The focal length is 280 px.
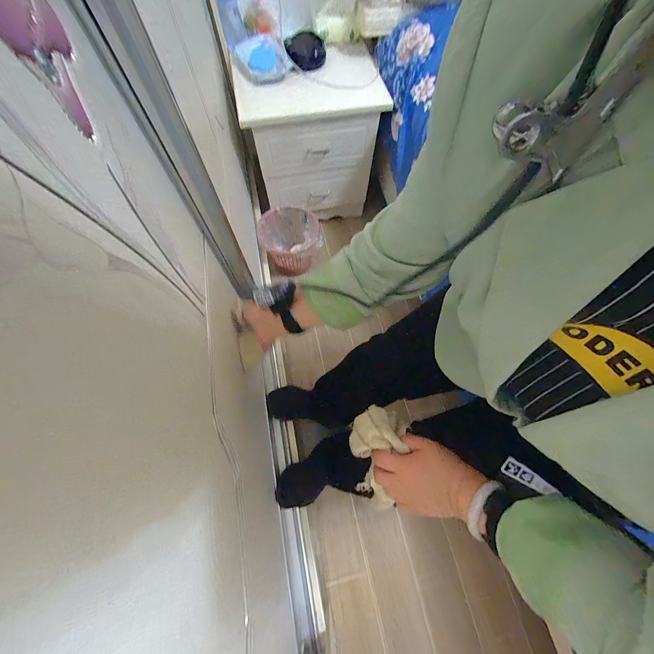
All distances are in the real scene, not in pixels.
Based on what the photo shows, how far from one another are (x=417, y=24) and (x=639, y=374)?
108.9 cm

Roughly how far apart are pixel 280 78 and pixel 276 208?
0.370m

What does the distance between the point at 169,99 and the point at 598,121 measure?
38.0cm

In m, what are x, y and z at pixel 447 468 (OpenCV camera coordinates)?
(0.165, 0.193, 0.378)

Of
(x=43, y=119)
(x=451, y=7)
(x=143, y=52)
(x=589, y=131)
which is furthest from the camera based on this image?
(x=451, y=7)

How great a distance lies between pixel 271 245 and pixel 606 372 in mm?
1089

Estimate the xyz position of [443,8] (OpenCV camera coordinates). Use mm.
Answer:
(328, -898, 778)

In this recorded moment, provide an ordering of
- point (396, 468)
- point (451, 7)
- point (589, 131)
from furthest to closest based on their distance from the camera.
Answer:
point (451, 7) > point (396, 468) > point (589, 131)

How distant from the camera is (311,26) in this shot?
1036mm

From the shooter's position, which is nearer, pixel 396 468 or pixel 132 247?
pixel 132 247

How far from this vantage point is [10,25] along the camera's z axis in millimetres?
169

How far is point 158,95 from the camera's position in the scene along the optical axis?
0.972ft

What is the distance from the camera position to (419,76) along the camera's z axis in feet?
2.556

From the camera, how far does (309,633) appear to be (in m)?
0.620

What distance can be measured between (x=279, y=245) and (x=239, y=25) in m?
0.772

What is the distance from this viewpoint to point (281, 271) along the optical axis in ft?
3.550

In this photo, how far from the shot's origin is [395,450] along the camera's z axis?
410 mm

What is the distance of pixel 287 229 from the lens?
1.113 metres

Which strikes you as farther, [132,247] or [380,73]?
[380,73]

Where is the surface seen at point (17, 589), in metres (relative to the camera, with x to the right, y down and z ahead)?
(-0.445, 0.377, 0.396)

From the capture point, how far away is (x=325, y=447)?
0.805 meters

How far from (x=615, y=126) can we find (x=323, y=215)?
46.37 inches

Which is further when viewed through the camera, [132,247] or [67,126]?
[132,247]
